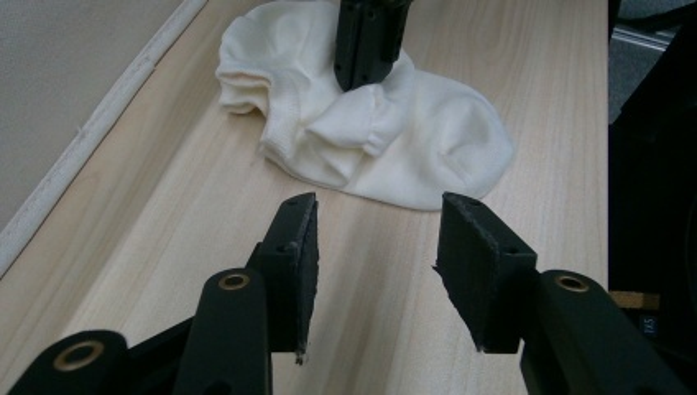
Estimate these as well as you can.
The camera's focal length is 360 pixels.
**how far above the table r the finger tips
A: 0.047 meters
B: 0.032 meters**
A

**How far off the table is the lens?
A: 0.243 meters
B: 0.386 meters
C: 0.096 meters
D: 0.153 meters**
D

